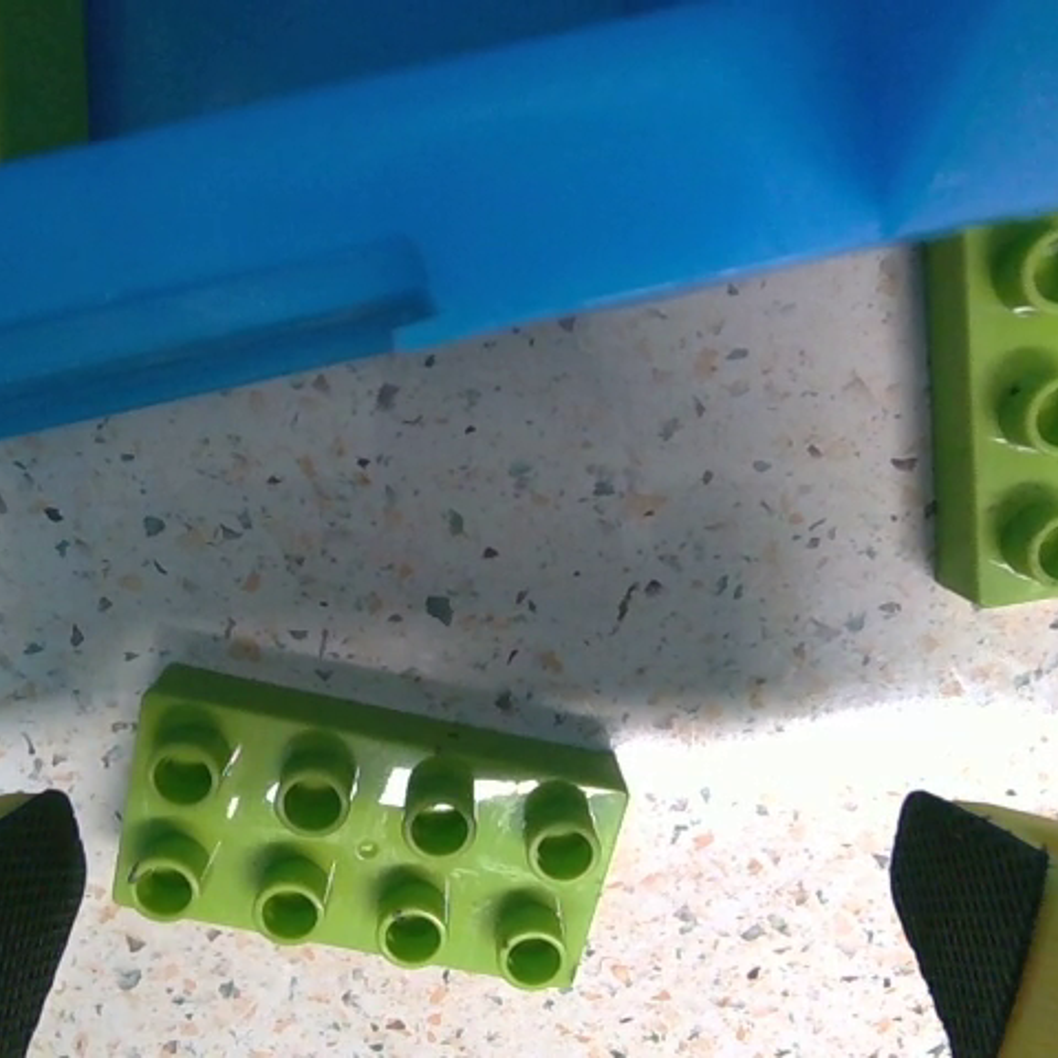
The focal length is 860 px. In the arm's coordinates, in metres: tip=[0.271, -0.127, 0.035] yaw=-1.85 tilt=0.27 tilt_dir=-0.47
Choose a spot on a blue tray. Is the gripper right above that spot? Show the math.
Blue tray: at (433, 243)
Going straight down, the gripper lands at: (481, 761)
Gap right in the picture ≈ -0.004 m
Gap up in the picture ≈ 0.059 m
Picture right, in the arm's axes = (cos(yaw), sin(yaw)) = (cos(-1.85), sin(-1.85)) = (-0.276, -0.961)
Picture up, in the arm's axes = (-sin(yaw), cos(yaw)) = (0.961, -0.276)
Move = gap right · picture right + gap up · picture up = -0.004 · (-0.276, -0.961) + 0.059 · (0.961, -0.276) = (0.058, -0.012) m
Goal = tip + move = (0.271, -0.127) + (0.058, -0.012) = (0.329, -0.139) m
Length of the move = √(0.058² + (-0.012)²) = 0.059 m
Lined up (within 0.02 m)? 0.059 ≥ 0.02, so no
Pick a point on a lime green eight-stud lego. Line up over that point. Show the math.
Lime green eight-stud lego: at (371, 849)
Going straight down, the gripper lands at: (481, 761)
Gap right in the picture ≈ -0.014 m
Gap up in the picture ≈ -0.012 m
Picture right, in the arm's axes = (cos(yaw), sin(yaw)) = (cos(-1.85), sin(-1.85)) = (-0.276, -0.961)
Picture up, in the arm's axes = (-sin(yaw), cos(yaw)) = (0.961, -0.276)
Move = gap right · picture right + gap up · picture up = -0.014 · (-0.276, -0.961) + (-0.012) · (0.961, -0.276) = (-0.008, 0.017) m
Goal = tip + move = (0.271, -0.127) + (-0.008, 0.017) = (0.263, -0.110) m
Length of the move = √((-0.008)² + 0.017²) = 0.019 m
Already lined up (within 0.02 m)? 0.019 < 0.02, so yes
